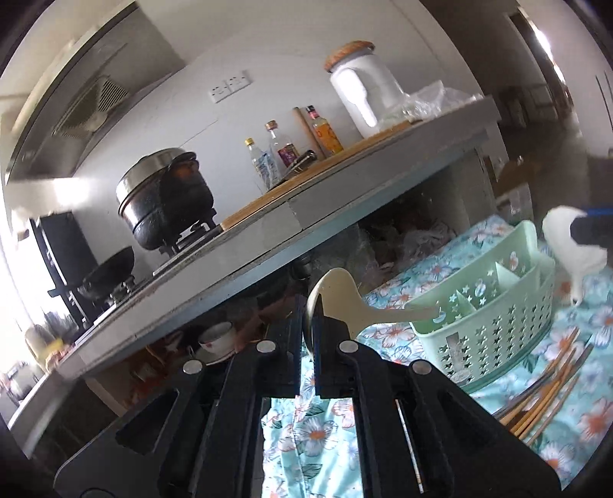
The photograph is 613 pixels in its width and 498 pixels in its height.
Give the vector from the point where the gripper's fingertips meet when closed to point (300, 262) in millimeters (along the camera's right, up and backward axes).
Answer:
(-29, -39, -773)

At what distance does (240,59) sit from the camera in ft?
2.54

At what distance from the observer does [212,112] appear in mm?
825

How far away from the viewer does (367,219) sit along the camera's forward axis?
80.7 cm

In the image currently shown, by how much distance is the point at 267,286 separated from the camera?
85.0cm

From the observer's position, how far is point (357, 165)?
388mm

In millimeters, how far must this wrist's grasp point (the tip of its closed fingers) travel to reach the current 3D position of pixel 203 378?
78

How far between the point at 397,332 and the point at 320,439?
20.5 cm

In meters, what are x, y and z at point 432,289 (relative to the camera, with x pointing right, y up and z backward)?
(0.128, -0.047, -0.215)

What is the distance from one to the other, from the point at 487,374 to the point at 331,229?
36.2 cm

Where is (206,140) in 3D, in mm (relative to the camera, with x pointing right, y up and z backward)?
(-423, 433, -852)

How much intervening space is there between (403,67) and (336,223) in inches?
40.18

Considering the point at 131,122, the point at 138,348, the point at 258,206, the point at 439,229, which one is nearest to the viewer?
the point at 258,206

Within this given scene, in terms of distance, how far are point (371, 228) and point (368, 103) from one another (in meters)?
0.42

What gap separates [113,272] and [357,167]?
796 mm

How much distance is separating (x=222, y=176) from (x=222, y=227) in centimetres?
58.1

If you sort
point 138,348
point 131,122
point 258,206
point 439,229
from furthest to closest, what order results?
point 131,122 → point 439,229 → point 138,348 → point 258,206

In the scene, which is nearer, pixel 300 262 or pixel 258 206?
pixel 258 206

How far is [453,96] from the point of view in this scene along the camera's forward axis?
19.14 inches

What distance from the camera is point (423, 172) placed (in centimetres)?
44.6

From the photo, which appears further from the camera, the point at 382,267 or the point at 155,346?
the point at 155,346

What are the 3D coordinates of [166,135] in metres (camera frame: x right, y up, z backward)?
(-0.622, 0.478, -0.819)

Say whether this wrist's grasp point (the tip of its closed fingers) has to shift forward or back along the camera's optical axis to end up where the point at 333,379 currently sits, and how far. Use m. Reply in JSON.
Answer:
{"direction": "back", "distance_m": 0.066}

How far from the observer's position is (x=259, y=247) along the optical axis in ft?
1.30

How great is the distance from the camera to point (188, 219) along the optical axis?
0.56 meters

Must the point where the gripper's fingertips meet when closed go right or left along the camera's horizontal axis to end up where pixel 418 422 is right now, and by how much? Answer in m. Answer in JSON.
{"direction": "right", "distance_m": 0.031}

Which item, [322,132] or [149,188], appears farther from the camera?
[322,132]
